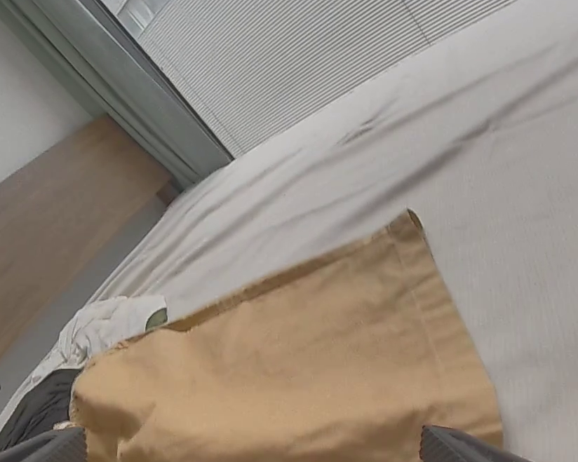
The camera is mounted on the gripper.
Looking at the spot at pixel 21,120 and the spot at pixel 400,456, the one further back is the spot at pixel 21,120.
Comparing the spot at pixel 318,254 with the spot at pixel 524,0, the nearer to the camera is the spot at pixel 318,254.
The distance from the camera to the spot at pixel 374,248 is 31.9 cm.
Comparing the spot at pixel 417,61 and the spot at pixel 214,330, the more distant object is the spot at pixel 417,61.
The Euclidean distance from the spot at pixel 318,254 to the spot at pixel 214,330 measures 14.1 cm.
The distance from the spot at pixel 417,61 to the spot at pixel 21,120 is 134.8 cm.
From the spot at pixel 400,456 to the spot at pixel 374,248 it is 20.0 cm.
